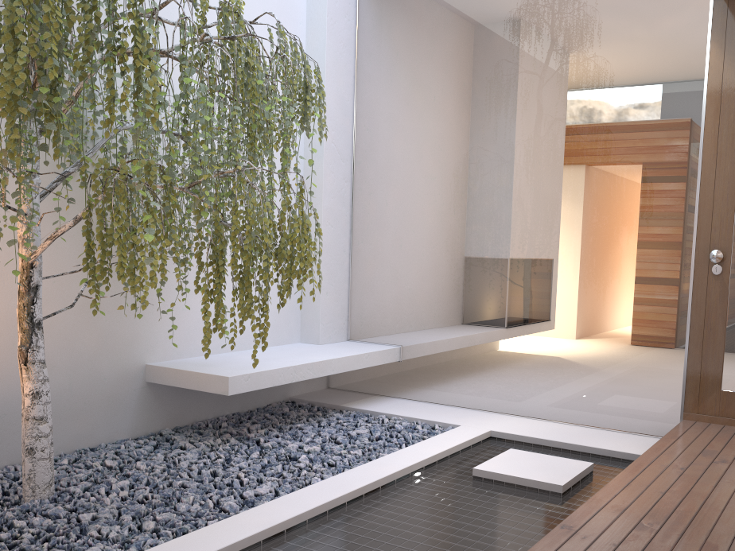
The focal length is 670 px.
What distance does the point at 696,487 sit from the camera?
2486 millimetres

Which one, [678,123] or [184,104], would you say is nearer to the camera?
[184,104]

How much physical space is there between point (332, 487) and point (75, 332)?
1709 millimetres

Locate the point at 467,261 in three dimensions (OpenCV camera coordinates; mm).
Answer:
(663, -102, 4576)

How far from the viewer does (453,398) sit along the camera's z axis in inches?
183

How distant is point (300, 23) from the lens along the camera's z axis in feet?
16.5

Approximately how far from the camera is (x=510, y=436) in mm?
3927

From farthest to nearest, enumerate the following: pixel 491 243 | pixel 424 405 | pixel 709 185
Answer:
pixel 424 405 > pixel 491 243 > pixel 709 185

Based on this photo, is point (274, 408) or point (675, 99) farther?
point (274, 408)

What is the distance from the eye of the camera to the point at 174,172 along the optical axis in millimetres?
2907

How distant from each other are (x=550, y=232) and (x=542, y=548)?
2.48 m

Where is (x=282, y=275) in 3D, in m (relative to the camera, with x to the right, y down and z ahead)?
(-0.35, 0.00, 3.14)

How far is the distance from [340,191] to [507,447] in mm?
2315

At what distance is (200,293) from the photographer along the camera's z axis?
14.9ft

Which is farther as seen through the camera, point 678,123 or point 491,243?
point 491,243

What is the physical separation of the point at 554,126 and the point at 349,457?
91.5 inches

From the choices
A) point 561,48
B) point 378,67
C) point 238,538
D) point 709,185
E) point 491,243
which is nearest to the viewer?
point 238,538

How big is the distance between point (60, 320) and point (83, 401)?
1.49ft

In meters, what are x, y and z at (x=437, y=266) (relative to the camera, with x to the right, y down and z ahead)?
(0.47, -0.06, 4.74)

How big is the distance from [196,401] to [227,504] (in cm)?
156

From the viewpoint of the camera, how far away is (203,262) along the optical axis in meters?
2.94

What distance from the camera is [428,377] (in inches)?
189

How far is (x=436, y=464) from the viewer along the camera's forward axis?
355 cm
